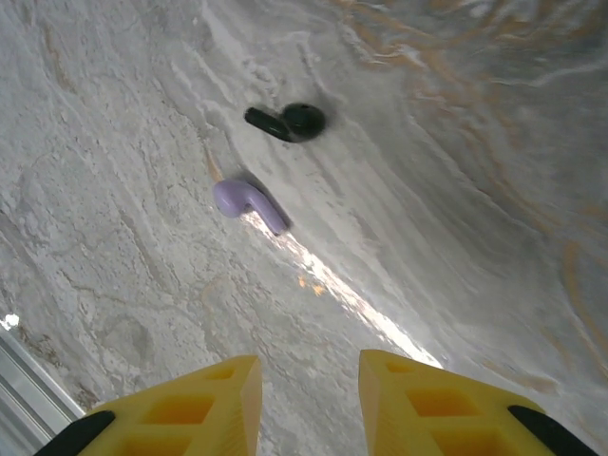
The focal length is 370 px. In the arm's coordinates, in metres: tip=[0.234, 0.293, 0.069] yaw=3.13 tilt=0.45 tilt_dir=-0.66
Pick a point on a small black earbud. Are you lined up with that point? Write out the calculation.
Small black earbud: at (300, 123)
Spot straight below the gripper: (359, 296)
Offset right in the picture: about -0.018 m
Offset up in the picture: about 0.065 m
Picture right, in the arm's axes = (cos(yaw), sin(yaw)) = (cos(3.13), sin(3.13)) = (-1.000, 0.012)
Picture up, in the arm's axes = (-sin(yaw), cos(yaw)) = (-0.012, -1.000)
Move = offset right * picture right + offset up * picture up = -0.018 * (-1.000, 0.012) + 0.065 * (-0.012, -1.000) = (0.017, -0.065) m
New position = tip + move = (0.234, 0.293) + (0.017, -0.065) = (0.251, 0.228) m
Length of the move = sqrt(0.017^2 + (-0.065)^2) = 0.067 m
Lined up (within 0.02 m)? 0.067 >= 0.02, so no
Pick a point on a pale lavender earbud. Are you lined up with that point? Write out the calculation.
Pale lavender earbud: at (233, 195)
Spot straight below the gripper: (359, 296)
Offset right in the picture: about -0.047 m
Offset up in the picture: about 0.039 m
Picture right, in the arm's axes = (cos(yaw), sin(yaw)) = (cos(3.13), sin(3.13)) = (-1.000, 0.012)
Picture up, in the arm's axes = (-sin(yaw), cos(yaw)) = (-0.012, -1.000)
Move = offset right * picture right + offset up * picture up = -0.047 * (-1.000, 0.012) + 0.039 * (-0.012, -1.000) = (0.047, -0.040) m
New position = tip + move = (0.234, 0.293) + (0.047, -0.040) = (0.281, 0.253) m
Length of the move = sqrt(0.047^2 + (-0.040)^2) = 0.062 m
Lined up (within 0.02 m)? 0.062 >= 0.02, so no
